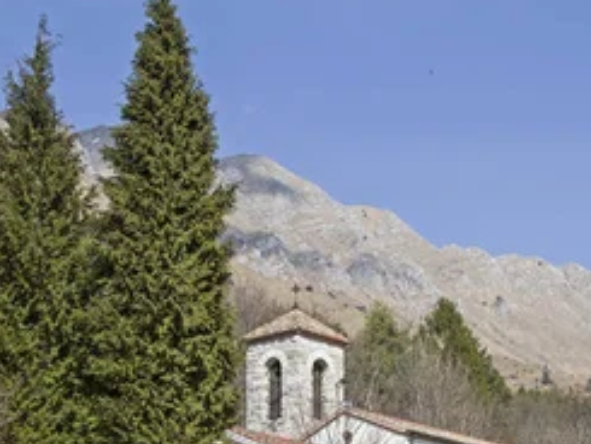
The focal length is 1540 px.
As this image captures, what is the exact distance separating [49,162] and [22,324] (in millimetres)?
4211

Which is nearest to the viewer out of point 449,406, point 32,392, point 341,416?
point 32,392

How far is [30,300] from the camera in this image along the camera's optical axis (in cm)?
3609

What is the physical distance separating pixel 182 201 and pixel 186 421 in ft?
17.4

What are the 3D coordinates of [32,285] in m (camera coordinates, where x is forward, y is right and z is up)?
(36.16, -6.20, -1.51)

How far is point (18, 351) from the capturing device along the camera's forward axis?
116 ft

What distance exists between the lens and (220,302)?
36.5m

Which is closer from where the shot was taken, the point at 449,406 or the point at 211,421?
the point at 211,421

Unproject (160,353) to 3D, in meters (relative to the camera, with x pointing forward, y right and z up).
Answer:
(35.25, -3.10, -3.02)

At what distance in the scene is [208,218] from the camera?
37048mm

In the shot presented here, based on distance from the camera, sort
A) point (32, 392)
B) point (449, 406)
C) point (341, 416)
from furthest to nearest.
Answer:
point (449, 406) → point (341, 416) → point (32, 392)

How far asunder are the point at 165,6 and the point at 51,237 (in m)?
6.84

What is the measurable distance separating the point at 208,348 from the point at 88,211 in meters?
4.96

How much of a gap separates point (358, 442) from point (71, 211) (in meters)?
14.4

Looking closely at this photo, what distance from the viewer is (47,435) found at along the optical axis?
115 feet

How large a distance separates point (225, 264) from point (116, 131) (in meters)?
4.23

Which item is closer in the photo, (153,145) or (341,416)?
(153,145)

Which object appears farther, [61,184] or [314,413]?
[314,413]

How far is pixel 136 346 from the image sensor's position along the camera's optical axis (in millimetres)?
35337

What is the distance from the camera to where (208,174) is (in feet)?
123

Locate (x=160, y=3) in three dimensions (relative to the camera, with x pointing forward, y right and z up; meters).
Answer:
(39.09, -3.42, 5.51)

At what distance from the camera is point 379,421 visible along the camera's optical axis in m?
47.6

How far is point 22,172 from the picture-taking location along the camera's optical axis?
122 feet
